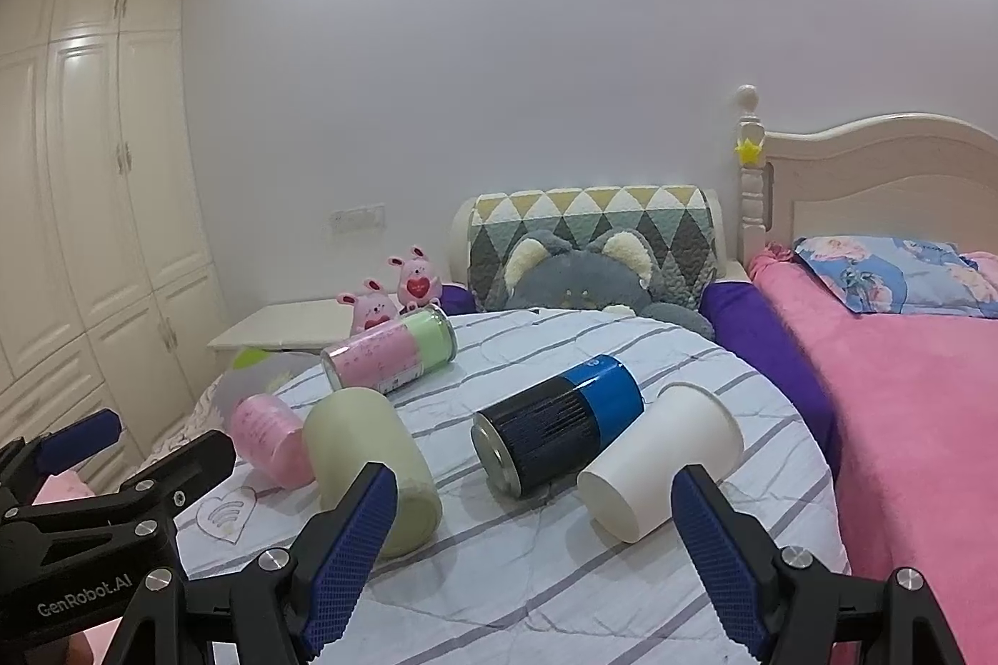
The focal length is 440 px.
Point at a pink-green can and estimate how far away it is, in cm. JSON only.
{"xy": [383, 358], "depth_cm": 40.9}
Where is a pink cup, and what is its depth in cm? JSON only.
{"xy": [263, 426], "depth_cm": 29.7}
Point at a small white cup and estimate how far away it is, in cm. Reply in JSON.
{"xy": [625, 487], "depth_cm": 22.1}
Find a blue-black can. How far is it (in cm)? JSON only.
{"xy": [546, 433], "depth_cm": 28.0}
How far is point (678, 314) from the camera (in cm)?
92.5
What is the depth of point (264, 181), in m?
1.431
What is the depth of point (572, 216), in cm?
112.6
